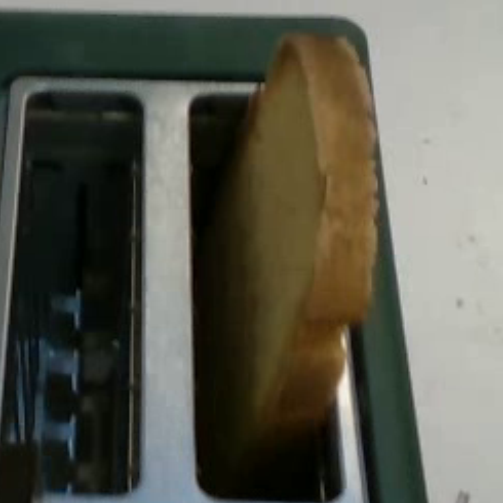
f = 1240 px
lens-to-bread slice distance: 30.4 centimeters.
